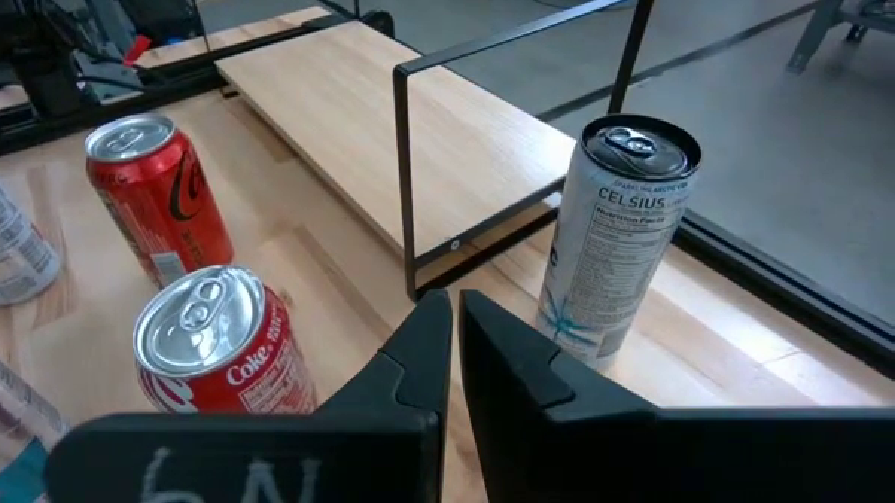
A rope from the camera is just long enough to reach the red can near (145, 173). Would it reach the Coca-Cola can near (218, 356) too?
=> Yes.
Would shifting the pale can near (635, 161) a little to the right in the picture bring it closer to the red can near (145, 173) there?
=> No.
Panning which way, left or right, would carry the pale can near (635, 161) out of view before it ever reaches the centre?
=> Left.
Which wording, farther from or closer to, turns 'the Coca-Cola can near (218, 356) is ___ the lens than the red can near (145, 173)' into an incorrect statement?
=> Farther from.
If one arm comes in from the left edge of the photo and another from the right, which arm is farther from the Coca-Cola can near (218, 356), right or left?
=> Right.
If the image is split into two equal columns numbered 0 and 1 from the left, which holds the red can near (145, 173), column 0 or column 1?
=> Column 0.
